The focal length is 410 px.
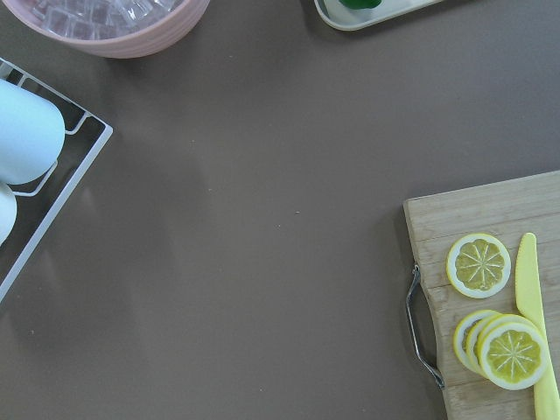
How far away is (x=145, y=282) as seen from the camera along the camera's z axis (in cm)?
40.2

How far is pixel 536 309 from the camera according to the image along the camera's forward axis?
0.363 m

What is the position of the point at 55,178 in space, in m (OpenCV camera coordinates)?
(-0.226, -0.035, 0.408)

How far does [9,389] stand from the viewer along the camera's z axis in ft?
1.308

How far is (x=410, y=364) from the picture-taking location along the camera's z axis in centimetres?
38.6

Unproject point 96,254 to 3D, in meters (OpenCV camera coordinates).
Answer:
(-0.183, 0.042, 0.406)

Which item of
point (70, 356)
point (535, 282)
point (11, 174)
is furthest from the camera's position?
point (70, 356)

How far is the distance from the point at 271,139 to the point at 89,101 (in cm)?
19.3

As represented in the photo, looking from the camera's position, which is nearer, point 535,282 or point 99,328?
point 535,282

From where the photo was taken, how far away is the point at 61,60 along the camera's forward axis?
423 millimetres

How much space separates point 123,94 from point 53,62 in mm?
83

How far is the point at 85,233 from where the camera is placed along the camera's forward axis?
408 mm

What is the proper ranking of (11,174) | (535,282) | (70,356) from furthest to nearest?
(70,356), (535,282), (11,174)

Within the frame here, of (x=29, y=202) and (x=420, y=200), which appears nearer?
(x=420, y=200)

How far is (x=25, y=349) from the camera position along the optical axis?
401mm

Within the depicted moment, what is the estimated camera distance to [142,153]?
41.3cm

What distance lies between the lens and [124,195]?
16.14 inches

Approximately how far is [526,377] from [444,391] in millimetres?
70

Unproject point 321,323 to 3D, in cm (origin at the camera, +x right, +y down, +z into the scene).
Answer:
(4.0, 10.7, 39.3)

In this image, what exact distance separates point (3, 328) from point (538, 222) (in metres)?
0.527

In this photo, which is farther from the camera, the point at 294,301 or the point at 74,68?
the point at 74,68

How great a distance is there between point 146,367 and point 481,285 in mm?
325

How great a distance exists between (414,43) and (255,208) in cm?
23.2
